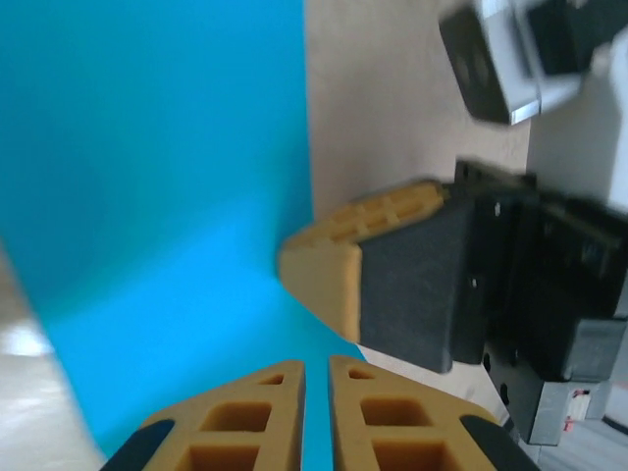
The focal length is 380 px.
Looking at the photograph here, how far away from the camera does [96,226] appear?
10.1cm

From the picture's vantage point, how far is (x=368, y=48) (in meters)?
0.16

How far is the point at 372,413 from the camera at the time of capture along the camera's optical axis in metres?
0.07

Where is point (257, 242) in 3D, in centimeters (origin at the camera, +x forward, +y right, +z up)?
(14.0, -1.9, -0.4)

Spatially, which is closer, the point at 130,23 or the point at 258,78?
the point at 130,23

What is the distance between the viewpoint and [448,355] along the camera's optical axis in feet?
0.43

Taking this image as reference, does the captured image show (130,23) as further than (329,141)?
No

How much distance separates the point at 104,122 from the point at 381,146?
0.12m

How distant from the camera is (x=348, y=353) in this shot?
0.20 m

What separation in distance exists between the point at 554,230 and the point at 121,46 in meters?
0.13

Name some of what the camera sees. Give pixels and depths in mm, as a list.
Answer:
- paper (157,177): 109 mm

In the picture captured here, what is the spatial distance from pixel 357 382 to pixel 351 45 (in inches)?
5.10

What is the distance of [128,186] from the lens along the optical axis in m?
0.10

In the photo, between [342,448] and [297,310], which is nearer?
[342,448]

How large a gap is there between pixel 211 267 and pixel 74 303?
1.63 inches

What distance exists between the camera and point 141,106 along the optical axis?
0.335ft

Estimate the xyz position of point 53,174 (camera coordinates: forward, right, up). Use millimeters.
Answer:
(91, -62, 14)

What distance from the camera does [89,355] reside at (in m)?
0.11
